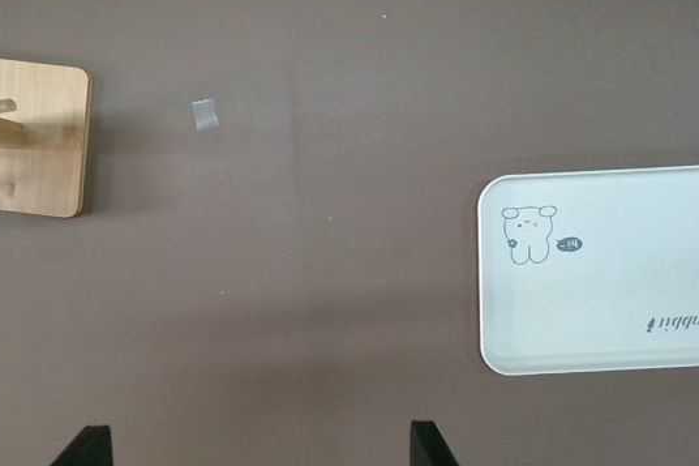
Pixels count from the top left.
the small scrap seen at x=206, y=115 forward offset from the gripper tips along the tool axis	39.2cm.
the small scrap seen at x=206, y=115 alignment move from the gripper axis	8.7cm to the left, 16.5cm up.
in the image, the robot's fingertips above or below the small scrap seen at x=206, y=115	Below.
